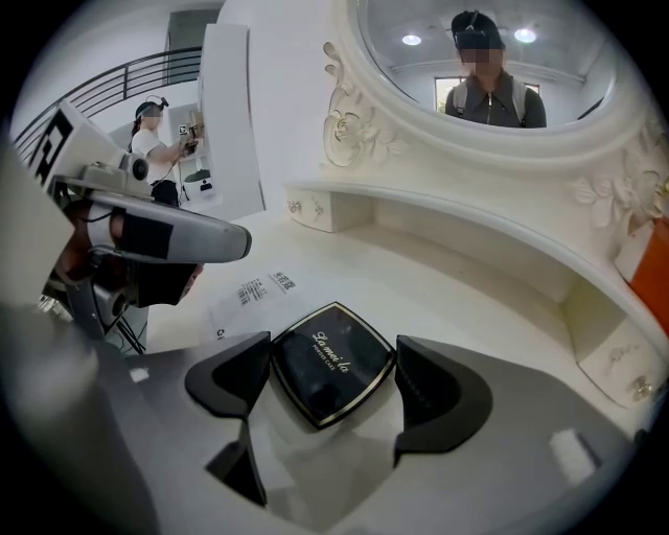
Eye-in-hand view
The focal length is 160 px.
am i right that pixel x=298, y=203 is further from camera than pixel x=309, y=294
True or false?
true
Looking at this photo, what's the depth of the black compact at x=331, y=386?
The distance from the camera to the black compact at x=331, y=386 is 74 millimetres.
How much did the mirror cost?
Can't tell from a photo.
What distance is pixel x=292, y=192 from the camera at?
Measured from the camera, pixel x=292, y=192 is 297 millimetres away.
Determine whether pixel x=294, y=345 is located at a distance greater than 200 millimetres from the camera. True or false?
false
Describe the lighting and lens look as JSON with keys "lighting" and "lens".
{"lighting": "bright indoor", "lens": "wide-angle fisheye with dark corners"}
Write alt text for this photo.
A gripper's jaws surround a dark, gold-edged case on a white vanity with an ornate mirror.
